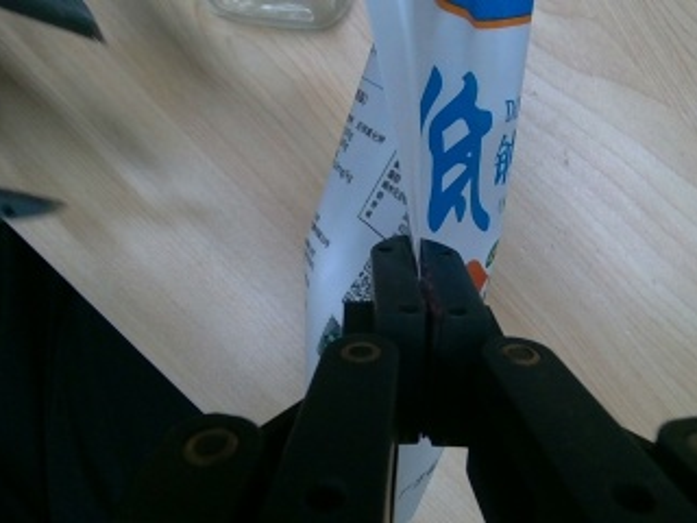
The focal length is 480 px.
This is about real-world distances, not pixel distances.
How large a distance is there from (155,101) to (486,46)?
178 millimetres

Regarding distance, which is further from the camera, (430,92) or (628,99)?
(628,99)

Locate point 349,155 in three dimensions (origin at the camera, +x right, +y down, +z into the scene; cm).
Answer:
(0.0, -2.6, 11.8)

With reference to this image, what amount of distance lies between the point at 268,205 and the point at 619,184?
170 millimetres

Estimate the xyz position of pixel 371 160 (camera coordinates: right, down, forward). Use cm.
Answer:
(0.6, -2.4, 11.2)

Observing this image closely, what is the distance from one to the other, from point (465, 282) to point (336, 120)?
0.157 metres

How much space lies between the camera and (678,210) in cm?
22.3

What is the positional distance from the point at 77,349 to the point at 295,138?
18.4 cm

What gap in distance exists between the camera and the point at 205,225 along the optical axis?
23.1 centimetres

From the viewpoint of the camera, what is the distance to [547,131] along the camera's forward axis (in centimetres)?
22.1

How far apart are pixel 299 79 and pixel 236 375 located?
0.147m

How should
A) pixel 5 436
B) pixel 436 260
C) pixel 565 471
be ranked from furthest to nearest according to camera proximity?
pixel 5 436, pixel 436 260, pixel 565 471

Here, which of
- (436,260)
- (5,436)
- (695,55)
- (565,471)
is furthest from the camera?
(5,436)

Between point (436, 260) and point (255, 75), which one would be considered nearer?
point (436, 260)

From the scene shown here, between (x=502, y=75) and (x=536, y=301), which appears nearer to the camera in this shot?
(x=502, y=75)

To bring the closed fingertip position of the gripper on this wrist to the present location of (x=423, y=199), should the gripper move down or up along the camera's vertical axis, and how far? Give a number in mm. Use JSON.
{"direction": "up", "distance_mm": 21}

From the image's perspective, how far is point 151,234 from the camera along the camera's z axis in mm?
233

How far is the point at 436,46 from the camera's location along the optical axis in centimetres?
9.8

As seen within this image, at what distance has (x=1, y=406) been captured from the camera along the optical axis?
0.277 meters

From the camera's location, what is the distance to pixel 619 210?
0.734 feet

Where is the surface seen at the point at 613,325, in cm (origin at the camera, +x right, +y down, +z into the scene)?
(13.2, 3.2, 22.9)

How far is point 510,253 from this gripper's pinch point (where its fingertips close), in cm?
13.3

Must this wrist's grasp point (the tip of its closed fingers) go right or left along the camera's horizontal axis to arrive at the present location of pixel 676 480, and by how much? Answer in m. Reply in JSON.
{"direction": "right", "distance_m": 0.023}

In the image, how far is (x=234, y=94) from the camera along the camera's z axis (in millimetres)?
225

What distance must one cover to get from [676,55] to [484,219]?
0.553 feet

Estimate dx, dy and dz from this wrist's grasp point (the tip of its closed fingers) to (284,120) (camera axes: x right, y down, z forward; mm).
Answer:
(-44, -73, 114)

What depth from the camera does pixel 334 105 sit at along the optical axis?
22.4cm
